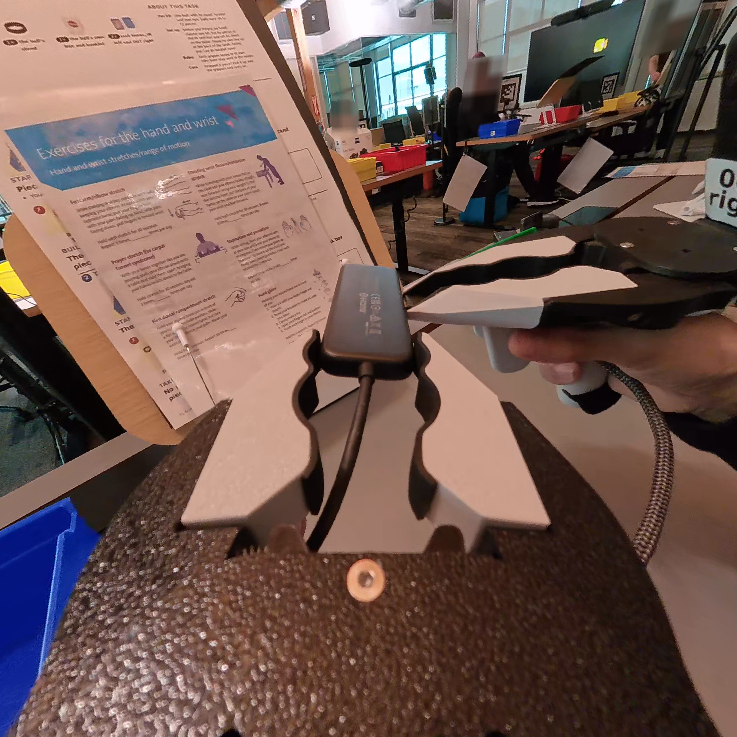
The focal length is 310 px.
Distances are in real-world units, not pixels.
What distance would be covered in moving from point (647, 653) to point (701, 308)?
0.485ft

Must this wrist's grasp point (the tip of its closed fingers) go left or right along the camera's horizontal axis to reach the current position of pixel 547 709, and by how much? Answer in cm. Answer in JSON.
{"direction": "right", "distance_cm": 2.2}

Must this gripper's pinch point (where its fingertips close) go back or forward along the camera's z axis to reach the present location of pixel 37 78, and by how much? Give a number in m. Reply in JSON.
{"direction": "forward", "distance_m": 0.100}

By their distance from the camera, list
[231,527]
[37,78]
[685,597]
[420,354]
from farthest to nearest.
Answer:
1. [37,78]
2. [685,597]
3. [420,354]
4. [231,527]

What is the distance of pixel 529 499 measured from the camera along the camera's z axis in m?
0.067

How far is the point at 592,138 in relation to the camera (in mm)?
3377

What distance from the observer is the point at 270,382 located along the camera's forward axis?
10.1 cm

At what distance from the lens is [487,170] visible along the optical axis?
9.865 ft

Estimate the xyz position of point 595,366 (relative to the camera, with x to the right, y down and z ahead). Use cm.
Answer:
(14.1, -0.1, 19.3)

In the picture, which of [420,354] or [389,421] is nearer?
[420,354]

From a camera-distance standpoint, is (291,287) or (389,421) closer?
(291,287)

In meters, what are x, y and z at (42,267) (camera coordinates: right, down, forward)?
(-0.264, -0.081, 0.250)

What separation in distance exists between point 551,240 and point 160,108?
36.3 centimetres

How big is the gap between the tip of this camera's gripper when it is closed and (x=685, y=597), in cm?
29.6

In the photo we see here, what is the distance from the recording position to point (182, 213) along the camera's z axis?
11.62 inches

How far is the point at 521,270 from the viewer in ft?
0.588

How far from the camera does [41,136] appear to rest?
25.1 cm

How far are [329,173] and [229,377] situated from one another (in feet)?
0.867

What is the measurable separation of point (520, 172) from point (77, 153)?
4.168 meters

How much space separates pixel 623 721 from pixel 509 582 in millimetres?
17

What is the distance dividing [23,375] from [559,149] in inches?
186.01

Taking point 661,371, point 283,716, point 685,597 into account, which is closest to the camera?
point 283,716

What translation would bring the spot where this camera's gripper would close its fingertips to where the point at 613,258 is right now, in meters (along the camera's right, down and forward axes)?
(0.129, -0.044, 0.011)

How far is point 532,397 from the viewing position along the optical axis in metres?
0.391

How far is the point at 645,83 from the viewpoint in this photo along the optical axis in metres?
4.703

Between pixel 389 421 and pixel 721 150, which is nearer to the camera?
pixel 721 150

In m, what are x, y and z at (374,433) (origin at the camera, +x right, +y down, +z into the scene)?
(0.007, 0.080, 0.385)
